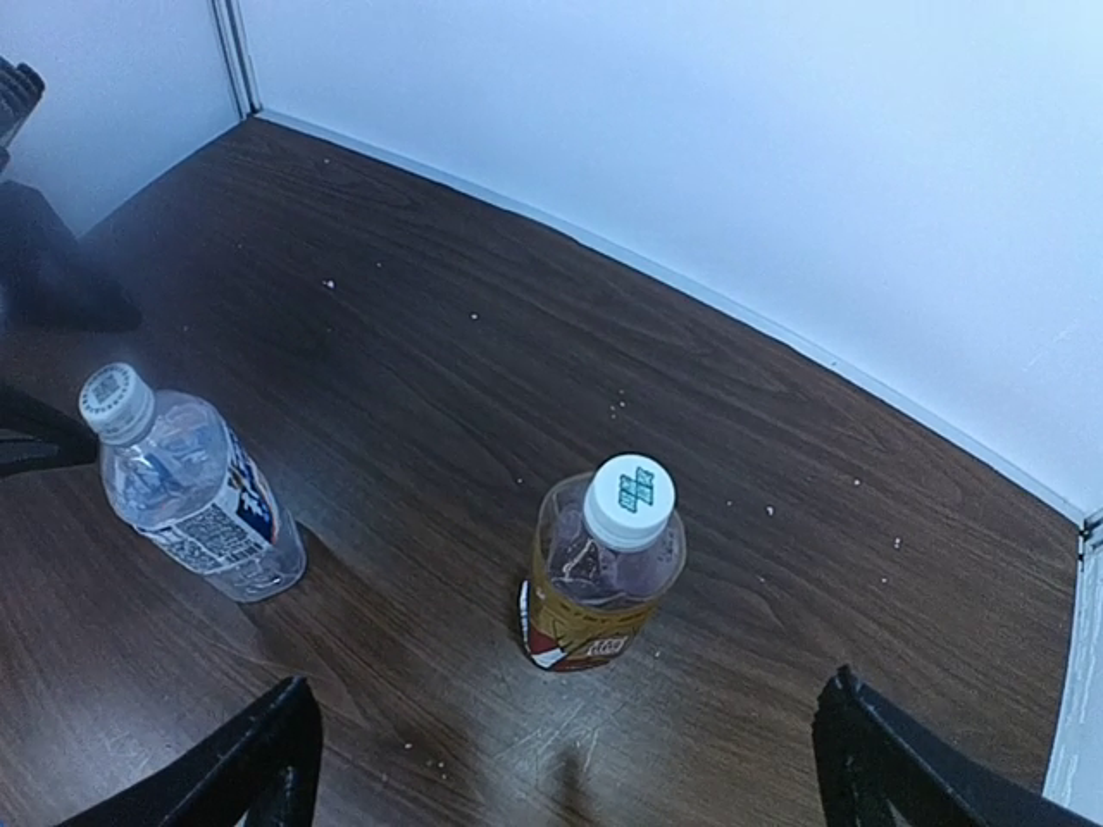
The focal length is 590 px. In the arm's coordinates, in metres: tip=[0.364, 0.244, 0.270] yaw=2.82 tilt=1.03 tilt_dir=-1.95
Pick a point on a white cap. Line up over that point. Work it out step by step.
White cap: at (629, 495)
Spot straight below the gripper: (530, 757)
Error right in the picture ~ 0.028 m
Error up in the picture ~ 0.082 m
Picture right, in the arm's axes = (cos(yaw), sin(yaw)) = (cos(2.82), sin(2.82)) = (-0.949, 0.316)
Picture up, in the arm's axes = (-sin(yaw), cos(yaw)) = (-0.316, -0.949)
Move = error right * picture right + error up * picture up = 0.028 * (-0.949, 0.316) + 0.082 * (-0.316, -0.949) = (-0.052, -0.069) m
Goal = tip + move = (0.364, 0.244) + (-0.052, -0.069) = (0.312, 0.175) m
Distance to move = sqrt((-0.052)**2 + (-0.069)**2) = 0.086 m
Lined up already (within 0.02 m)? 0.086 >= 0.02, so no
